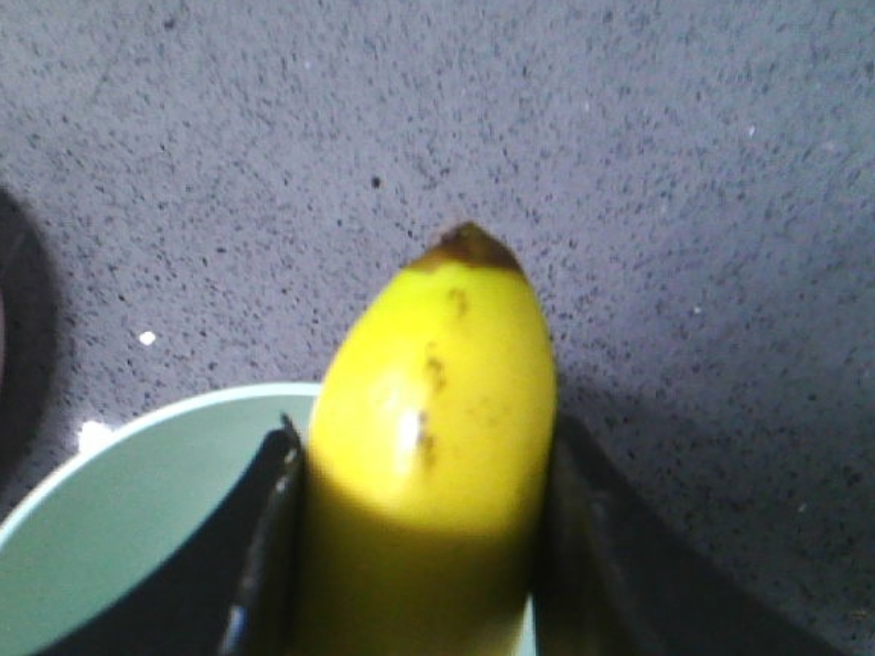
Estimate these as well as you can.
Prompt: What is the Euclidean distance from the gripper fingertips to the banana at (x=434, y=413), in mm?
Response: 31 mm.

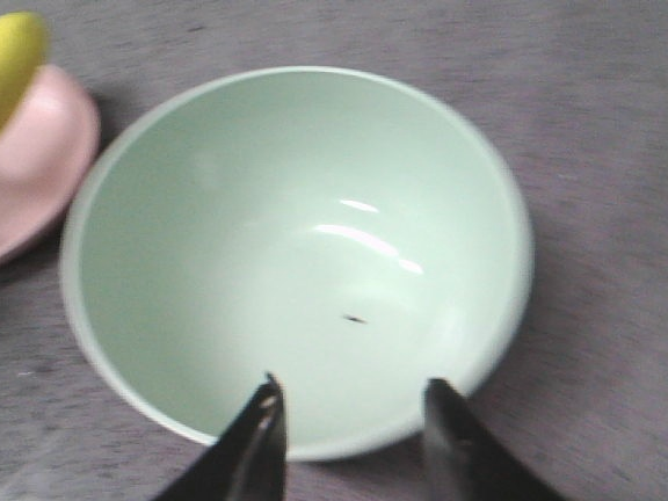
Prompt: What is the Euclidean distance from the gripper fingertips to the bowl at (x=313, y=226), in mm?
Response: 230 mm.

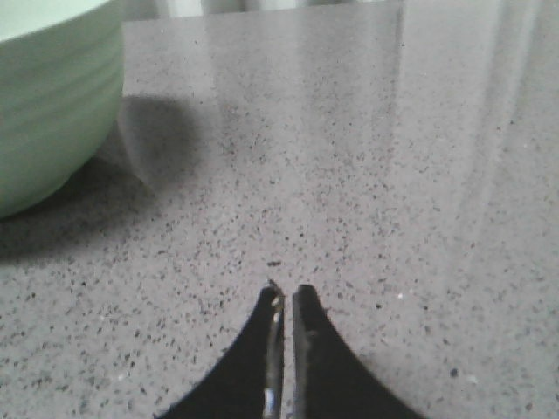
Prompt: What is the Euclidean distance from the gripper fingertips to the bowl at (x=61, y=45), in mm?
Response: 146 mm.

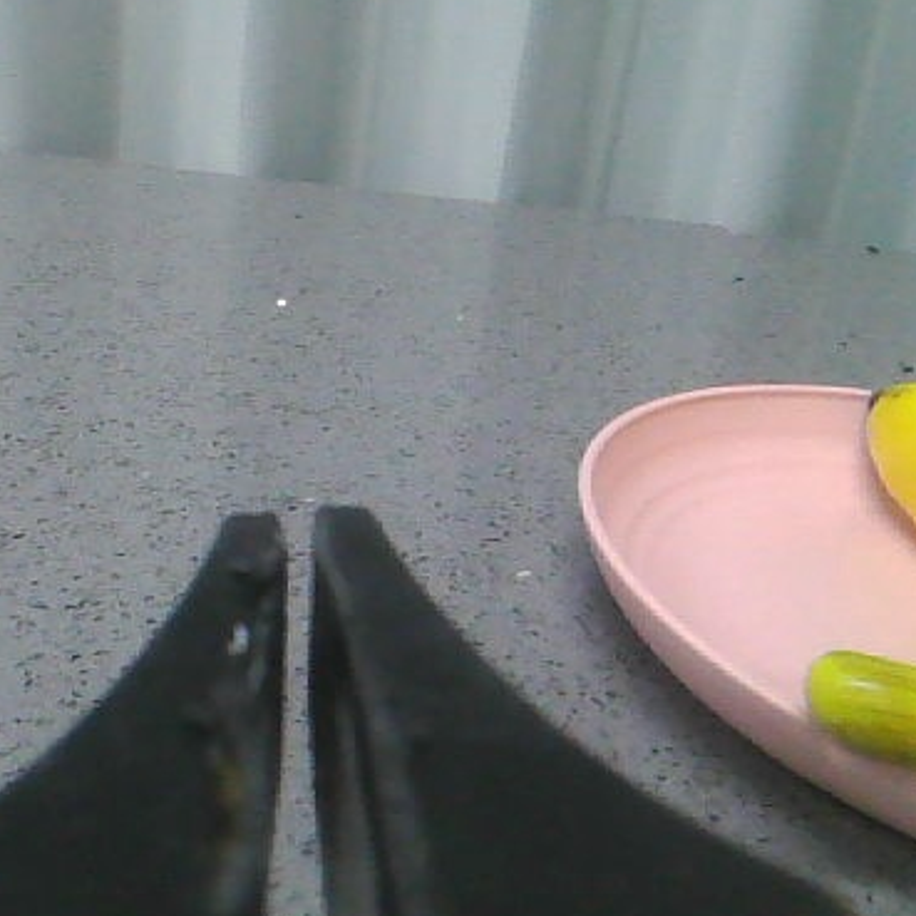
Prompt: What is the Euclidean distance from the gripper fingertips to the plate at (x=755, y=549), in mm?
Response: 248 mm.

